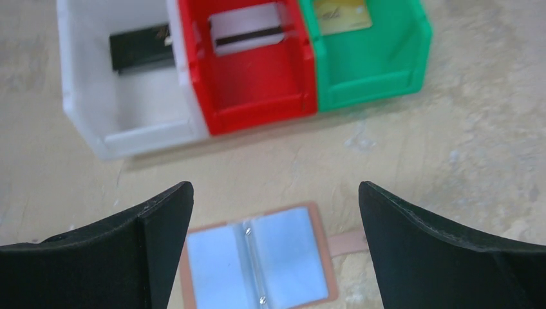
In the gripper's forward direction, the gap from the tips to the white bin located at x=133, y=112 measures 175mm.
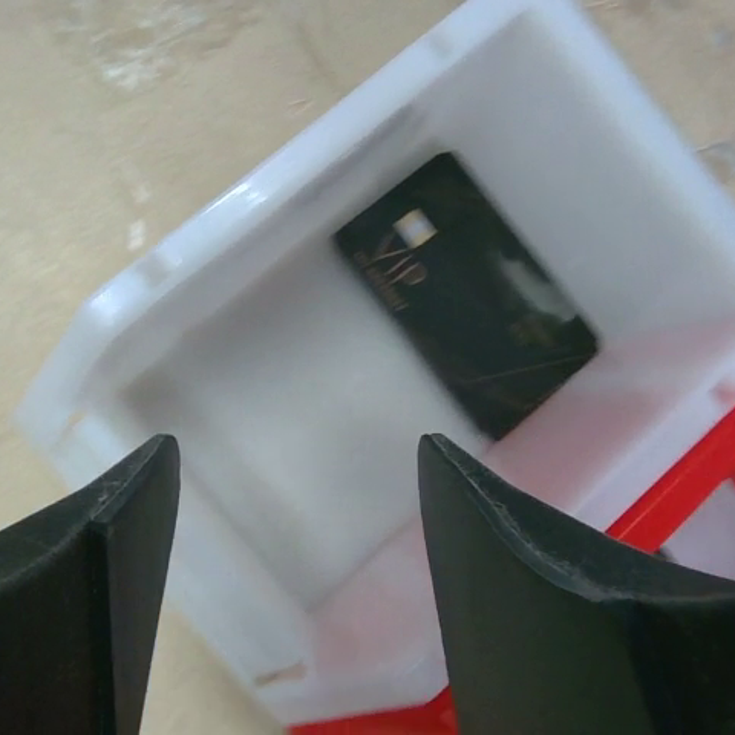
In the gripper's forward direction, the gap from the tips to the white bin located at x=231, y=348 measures 68mm.
